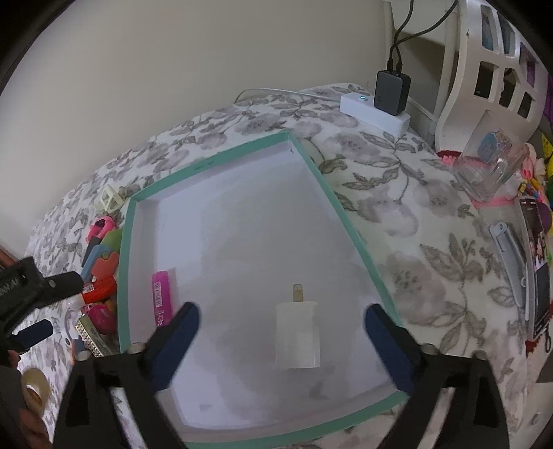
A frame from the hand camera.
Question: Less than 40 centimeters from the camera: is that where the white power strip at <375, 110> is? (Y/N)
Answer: Y

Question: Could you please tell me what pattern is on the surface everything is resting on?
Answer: A grey and white leaf pattern

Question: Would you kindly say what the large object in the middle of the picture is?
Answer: A white tray with a green rim

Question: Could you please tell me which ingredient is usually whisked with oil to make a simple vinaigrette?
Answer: Vinegar

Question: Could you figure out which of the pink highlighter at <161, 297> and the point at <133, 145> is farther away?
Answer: The point at <133, 145>

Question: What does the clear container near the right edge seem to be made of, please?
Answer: Clear plastic or glass

